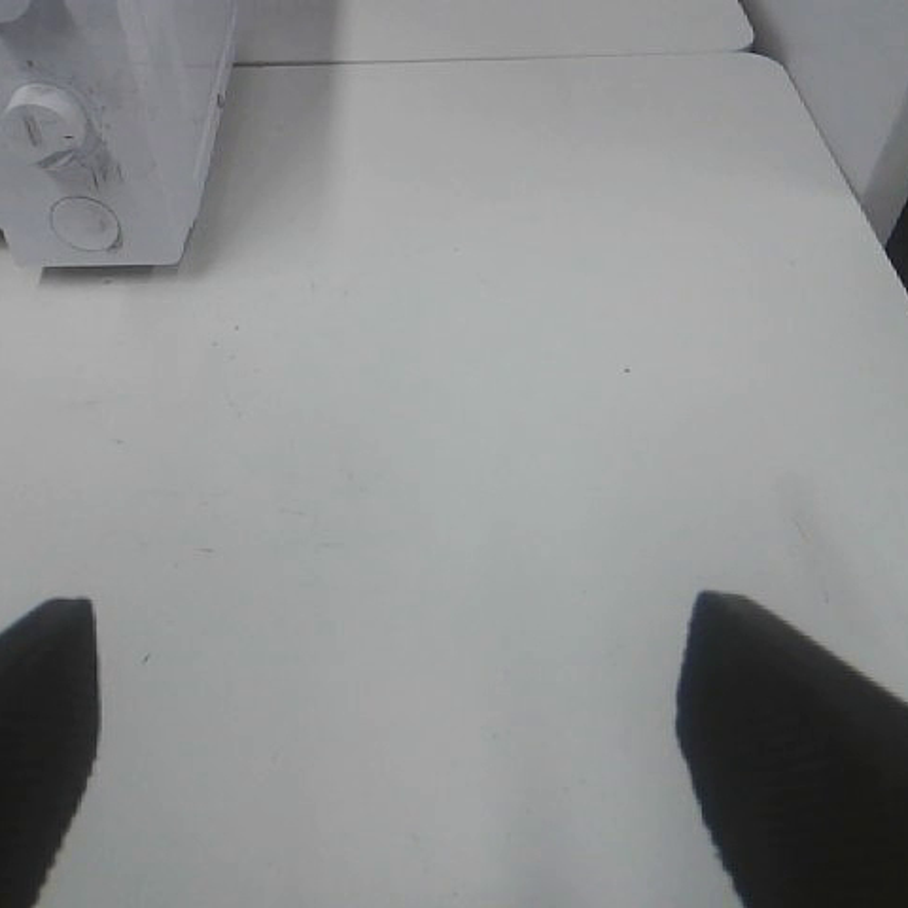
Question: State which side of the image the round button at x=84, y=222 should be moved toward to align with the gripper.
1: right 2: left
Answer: 1

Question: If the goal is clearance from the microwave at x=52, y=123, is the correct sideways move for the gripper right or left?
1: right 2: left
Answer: 1

